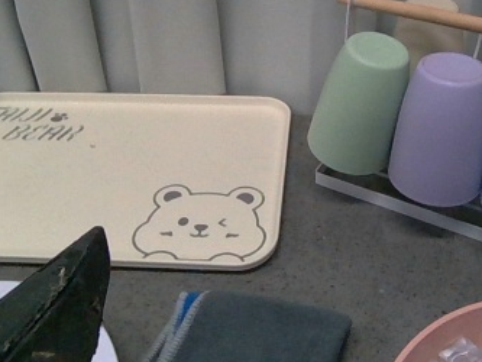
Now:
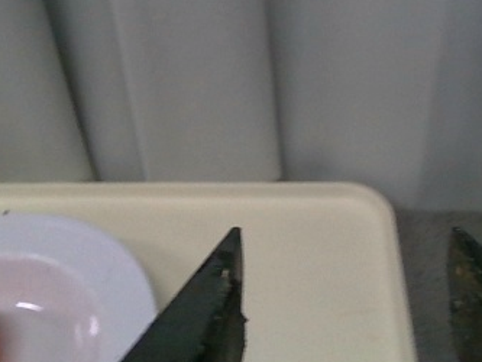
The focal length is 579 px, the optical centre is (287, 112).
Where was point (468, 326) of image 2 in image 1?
on the gripper
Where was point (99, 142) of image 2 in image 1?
[111, 64]
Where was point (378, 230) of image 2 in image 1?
[283, 122]
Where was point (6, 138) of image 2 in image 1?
[54, 57]
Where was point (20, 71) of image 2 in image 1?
[67, 13]
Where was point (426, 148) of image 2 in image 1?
[309, 67]
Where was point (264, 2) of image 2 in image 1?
out of view
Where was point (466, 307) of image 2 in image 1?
on the gripper
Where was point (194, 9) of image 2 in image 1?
out of view
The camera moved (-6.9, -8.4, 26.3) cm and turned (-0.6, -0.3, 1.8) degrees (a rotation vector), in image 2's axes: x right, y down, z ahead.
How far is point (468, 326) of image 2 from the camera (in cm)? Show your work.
Match in image 1: it moves with the camera, so can't triangulate
Depth by eye ~ 8.9 cm
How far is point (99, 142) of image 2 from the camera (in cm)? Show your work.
Match in image 1: (111, 64)
Lens distortion: small
With the camera's turn undone = (111, 64) rotated by (0.6, 0.3, -1.8) degrees = (113, 63)
Disparity in y = 63 - 142 = -79 px
Pixels from centre = 63 - 112 = -49 px
Depth = (focal length * move down - pixels from centre * move ahead) / disparity = (579 * (-8.4) - (-49) * 26.3) / (-79) = (-4863.6 - (-1288.7)) / (-79) = -3574.9 / (-79) = 45.3 cm
